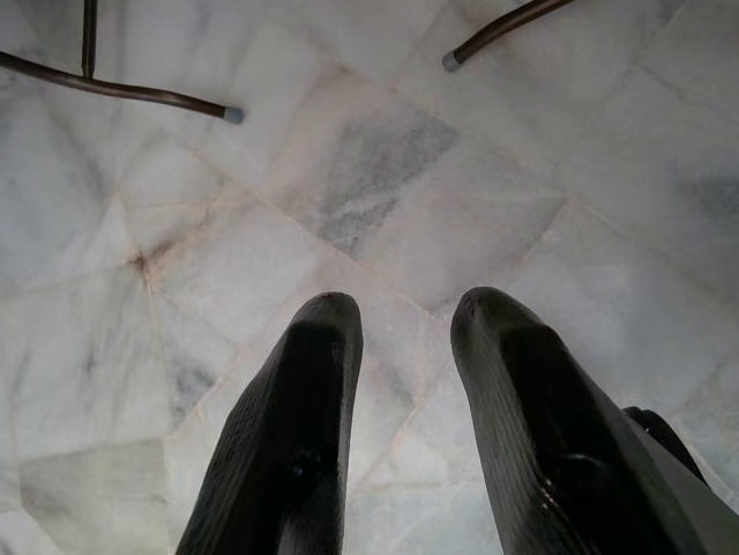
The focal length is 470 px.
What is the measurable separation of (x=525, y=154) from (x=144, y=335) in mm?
717

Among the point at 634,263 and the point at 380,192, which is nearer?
the point at 634,263

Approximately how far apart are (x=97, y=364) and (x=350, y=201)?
1.874 feet

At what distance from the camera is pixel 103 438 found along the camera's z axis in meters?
0.871

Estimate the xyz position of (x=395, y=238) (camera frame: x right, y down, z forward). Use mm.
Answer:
(37, -61, 727)

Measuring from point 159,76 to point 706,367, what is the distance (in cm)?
100.5

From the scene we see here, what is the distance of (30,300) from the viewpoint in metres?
0.932

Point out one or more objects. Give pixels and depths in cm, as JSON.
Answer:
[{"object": "pale marble floor", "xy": [381, 184], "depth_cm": 74.1}]

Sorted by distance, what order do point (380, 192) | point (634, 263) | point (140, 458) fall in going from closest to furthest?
point (634, 263)
point (380, 192)
point (140, 458)

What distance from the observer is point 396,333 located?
715 millimetres

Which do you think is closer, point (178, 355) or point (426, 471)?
point (426, 471)

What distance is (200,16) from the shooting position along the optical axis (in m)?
0.872

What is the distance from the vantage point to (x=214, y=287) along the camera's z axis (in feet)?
2.688

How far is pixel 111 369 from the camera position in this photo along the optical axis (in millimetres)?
871

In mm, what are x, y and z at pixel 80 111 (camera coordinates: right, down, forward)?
(-571, -329, 920)

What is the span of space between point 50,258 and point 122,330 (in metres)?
0.227

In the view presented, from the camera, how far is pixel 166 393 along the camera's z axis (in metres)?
0.835

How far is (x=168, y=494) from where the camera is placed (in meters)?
0.828
